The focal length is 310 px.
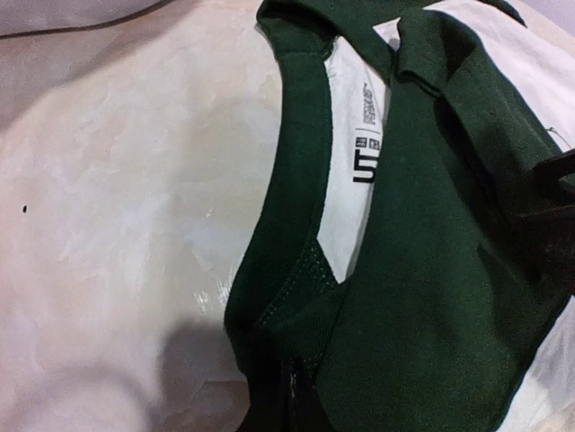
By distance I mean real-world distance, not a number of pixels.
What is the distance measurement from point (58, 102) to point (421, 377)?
0.208 meters

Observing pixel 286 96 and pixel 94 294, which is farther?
pixel 286 96

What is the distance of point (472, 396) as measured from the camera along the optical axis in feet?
0.289

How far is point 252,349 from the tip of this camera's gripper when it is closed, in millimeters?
13

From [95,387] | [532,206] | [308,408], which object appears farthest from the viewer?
[532,206]

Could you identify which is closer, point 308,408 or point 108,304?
point 308,408

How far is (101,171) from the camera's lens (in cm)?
11.3

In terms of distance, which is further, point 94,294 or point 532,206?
point 532,206

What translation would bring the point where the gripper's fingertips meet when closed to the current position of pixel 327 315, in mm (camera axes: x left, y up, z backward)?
(-14, 17, -8)

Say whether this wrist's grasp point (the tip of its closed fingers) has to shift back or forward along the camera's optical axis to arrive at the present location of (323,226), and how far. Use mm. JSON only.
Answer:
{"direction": "forward", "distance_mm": 23}

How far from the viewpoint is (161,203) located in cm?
11.2

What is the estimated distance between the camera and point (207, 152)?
12.3 centimetres

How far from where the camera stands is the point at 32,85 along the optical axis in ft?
0.413

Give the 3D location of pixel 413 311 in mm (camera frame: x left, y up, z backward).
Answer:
(-47, -37, -102)

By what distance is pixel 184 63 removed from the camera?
5.53 inches

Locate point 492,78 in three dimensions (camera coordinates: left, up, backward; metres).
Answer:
(-0.107, 0.069, -0.123)

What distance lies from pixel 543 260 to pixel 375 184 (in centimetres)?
8.0

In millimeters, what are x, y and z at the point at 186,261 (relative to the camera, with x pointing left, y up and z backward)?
(36, -18, -106)

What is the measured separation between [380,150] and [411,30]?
8.6 cm

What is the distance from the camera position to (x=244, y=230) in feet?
0.371

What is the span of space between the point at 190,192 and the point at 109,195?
3.5cm

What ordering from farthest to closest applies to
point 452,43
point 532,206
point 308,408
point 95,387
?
point 452,43, point 532,206, point 95,387, point 308,408

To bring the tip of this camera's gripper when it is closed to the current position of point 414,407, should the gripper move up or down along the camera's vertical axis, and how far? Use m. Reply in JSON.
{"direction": "down", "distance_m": 0.017}

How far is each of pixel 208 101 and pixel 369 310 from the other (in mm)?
113

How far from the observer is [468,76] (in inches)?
4.95

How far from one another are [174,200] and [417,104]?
0.123 meters

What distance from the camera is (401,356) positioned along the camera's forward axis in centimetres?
9.5
